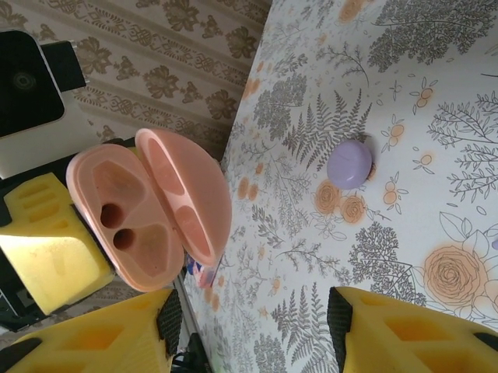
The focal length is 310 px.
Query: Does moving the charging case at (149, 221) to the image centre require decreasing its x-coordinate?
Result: no
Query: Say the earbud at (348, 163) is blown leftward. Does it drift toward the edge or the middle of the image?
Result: the middle
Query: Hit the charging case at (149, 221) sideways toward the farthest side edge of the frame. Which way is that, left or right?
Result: right
